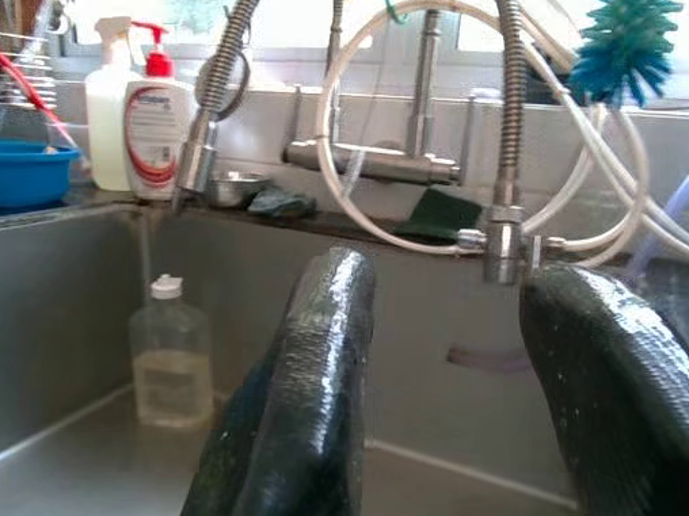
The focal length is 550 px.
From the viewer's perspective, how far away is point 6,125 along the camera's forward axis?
2.303 ft

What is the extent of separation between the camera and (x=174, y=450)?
0.544 m

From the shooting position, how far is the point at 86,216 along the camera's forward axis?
566mm

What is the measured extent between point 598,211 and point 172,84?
1.464 feet

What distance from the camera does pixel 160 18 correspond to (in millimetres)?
664

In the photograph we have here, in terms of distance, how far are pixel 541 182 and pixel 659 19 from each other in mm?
195

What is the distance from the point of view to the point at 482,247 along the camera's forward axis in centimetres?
36.1

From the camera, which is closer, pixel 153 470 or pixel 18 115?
pixel 153 470

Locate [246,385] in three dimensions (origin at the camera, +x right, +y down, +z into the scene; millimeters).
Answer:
(-11, 15, 64)

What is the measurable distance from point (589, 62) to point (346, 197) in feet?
0.757

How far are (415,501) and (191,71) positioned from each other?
1.634ft

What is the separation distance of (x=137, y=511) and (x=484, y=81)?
501 mm

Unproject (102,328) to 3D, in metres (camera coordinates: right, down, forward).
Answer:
(-0.259, 0.076, 0.599)

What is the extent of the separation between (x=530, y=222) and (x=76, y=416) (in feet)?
1.628

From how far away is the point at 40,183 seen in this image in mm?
539

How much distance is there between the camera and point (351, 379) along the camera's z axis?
65 mm

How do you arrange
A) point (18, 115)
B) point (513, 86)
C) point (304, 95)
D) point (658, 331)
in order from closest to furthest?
1. point (658, 331)
2. point (513, 86)
3. point (304, 95)
4. point (18, 115)

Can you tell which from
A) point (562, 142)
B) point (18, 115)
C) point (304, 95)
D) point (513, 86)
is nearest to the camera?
point (513, 86)

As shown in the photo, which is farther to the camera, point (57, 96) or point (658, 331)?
point (57, 96)

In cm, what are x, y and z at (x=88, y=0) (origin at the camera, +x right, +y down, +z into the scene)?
(-31.8, -32.2, 70.6)

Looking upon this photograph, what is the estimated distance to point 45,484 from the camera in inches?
19.29

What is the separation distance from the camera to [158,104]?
0.595 metres

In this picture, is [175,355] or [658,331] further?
[175,355]
